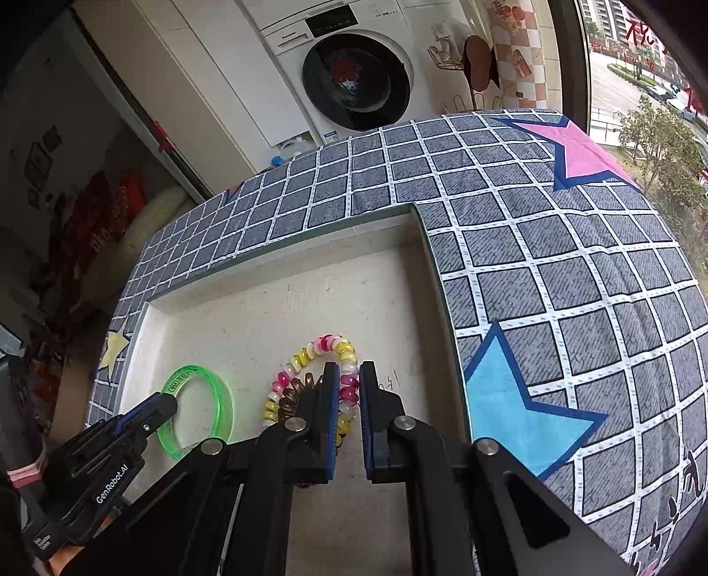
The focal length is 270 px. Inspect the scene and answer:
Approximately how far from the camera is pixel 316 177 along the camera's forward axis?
296mm

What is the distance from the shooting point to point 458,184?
20.3cm

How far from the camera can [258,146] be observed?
112.2 cm

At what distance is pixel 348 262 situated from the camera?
0.198 meters

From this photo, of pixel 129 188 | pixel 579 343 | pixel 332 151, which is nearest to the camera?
pixel 579 343

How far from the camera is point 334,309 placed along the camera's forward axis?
180 mm

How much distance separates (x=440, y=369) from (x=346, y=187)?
20.2cm

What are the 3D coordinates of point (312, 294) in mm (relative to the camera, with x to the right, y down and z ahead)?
(-25, -6, 194)

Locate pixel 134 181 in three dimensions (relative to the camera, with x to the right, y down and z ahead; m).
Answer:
(-1.231, -0.702, 1.108)

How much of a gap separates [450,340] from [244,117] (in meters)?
1.404

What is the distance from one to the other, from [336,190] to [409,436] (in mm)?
248

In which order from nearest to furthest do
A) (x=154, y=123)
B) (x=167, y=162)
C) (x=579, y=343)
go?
(x=579, y=343) → (x=154, y=123) → (x=167, y=162)

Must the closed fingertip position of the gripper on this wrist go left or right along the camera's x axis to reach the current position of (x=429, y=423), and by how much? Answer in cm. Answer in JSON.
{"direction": "right", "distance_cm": 4.0}

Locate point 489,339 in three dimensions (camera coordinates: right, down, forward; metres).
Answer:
(0.078, 0.020, 0.134)

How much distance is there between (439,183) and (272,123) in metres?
1.286

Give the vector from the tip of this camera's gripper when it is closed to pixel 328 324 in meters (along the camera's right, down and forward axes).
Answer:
(-0.013, -0.023, 0.046)

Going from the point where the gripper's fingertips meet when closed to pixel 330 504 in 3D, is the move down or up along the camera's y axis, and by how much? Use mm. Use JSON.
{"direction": "down", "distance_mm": 69}

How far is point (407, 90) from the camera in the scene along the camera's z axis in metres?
0.779

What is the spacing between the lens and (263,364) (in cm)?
17.8

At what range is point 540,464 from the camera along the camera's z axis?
89mm

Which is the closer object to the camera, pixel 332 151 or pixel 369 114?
pixel 332 151

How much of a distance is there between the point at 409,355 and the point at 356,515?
3.61 inches

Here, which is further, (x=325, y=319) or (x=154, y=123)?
(x=154, y=123)

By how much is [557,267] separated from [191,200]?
1.470 m

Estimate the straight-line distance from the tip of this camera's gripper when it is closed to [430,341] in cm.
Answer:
4.9

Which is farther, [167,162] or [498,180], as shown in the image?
[167,162]

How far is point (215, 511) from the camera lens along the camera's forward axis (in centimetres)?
4.6
